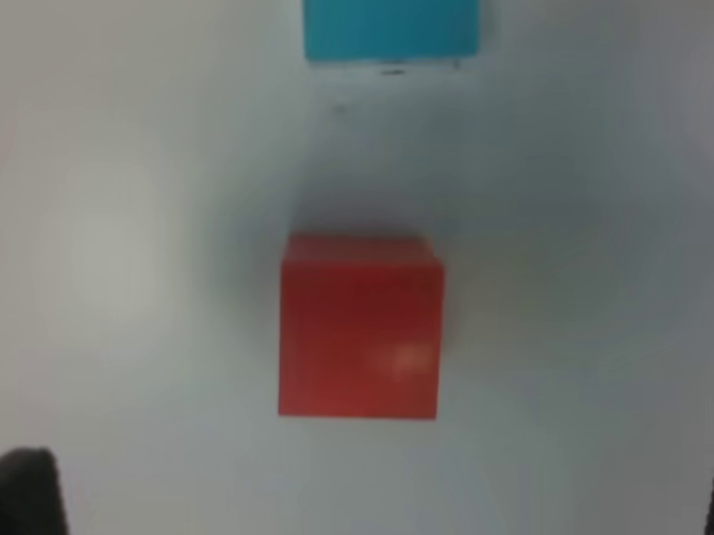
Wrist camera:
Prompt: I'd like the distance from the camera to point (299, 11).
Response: 8.8 in

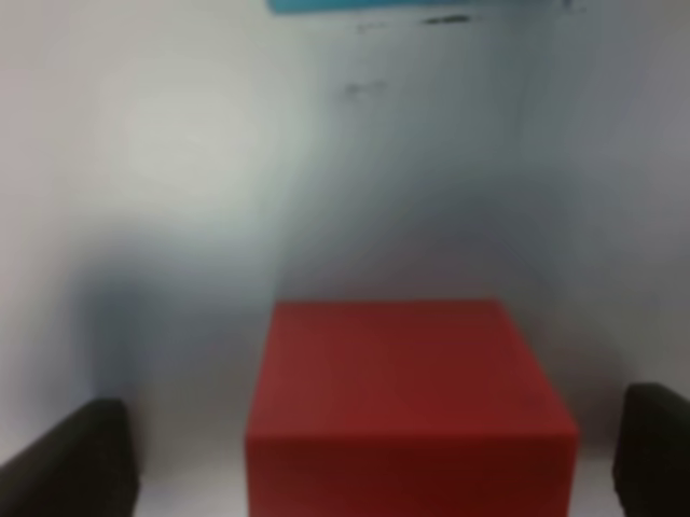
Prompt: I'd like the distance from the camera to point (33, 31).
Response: 4.1 in

